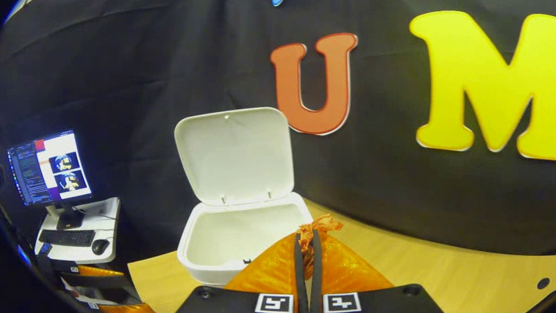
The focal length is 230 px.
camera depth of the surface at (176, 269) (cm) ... 56.2
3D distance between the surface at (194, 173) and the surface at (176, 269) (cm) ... 44.1
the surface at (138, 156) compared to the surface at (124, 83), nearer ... surface at (124, 83)
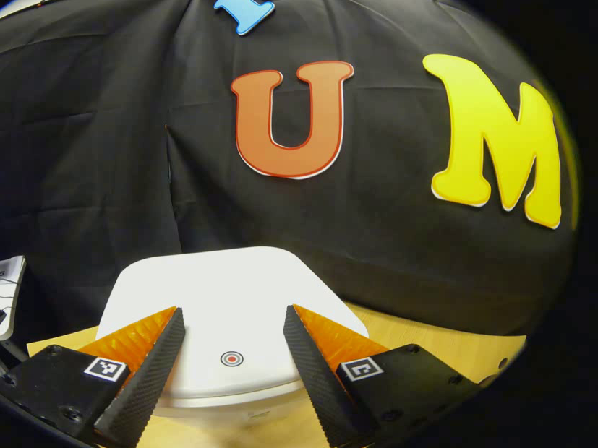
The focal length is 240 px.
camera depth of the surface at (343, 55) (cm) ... 33.7
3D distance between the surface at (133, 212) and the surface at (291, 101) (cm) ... 60.3
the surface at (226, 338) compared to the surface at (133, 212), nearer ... surface at (226, 338)
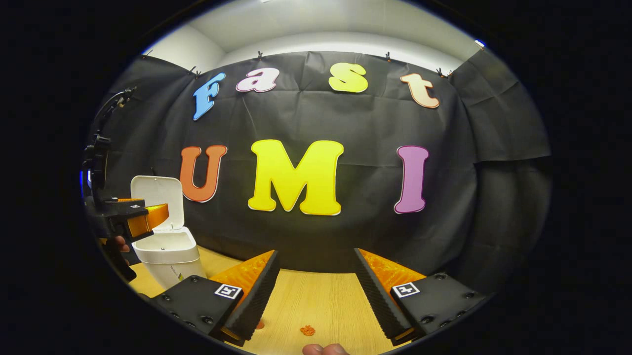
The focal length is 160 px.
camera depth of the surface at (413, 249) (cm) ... 53.4
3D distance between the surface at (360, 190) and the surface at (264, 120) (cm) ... 48.7
